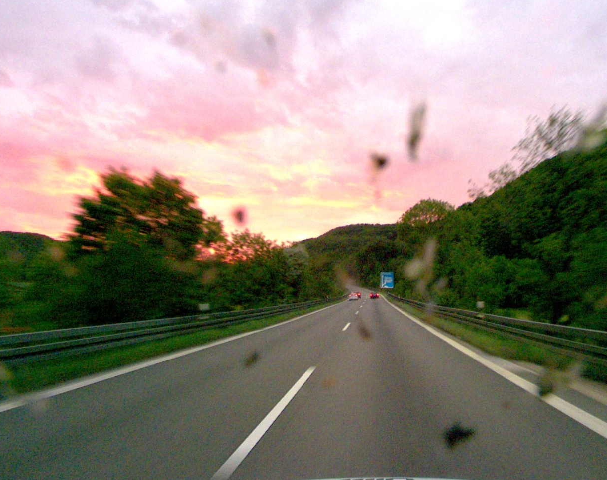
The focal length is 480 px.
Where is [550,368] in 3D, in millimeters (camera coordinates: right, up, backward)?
(5294, -2689, -9501)

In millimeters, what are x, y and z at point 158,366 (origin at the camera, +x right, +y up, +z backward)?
(-3245, -2873, -11300)

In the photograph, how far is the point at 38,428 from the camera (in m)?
6.00

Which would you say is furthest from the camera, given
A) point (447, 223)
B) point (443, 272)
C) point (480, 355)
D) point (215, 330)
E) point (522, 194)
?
point (447, 223)

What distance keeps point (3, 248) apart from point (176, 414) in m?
9.07

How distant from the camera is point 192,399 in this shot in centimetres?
740

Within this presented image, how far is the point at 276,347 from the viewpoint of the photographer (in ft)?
48.3

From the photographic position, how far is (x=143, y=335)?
1356cm

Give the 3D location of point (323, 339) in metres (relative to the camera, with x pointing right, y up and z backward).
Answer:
(0.78, -3.56, -17.12)

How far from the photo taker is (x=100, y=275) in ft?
61.4

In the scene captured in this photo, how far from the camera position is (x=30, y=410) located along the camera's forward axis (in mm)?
7017

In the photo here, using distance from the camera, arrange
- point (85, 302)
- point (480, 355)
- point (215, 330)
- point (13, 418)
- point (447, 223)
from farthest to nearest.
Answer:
point (447, 223)
point (215, 330)
point (85, 302)
point (480, 355)
point (13, 418)

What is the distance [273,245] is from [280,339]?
38.8 metres

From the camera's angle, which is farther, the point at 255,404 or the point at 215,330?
the point at 215,330

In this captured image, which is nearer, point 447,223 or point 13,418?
point 13,418

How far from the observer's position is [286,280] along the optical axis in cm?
5799

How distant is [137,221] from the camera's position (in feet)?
95.0

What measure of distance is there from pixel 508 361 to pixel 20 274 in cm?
1187

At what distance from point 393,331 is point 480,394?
44.3 ft

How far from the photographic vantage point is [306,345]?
15243 millimetres

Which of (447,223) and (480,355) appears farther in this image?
(447,223)

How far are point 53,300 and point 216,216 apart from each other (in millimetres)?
40405

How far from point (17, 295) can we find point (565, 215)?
29705 millimetres
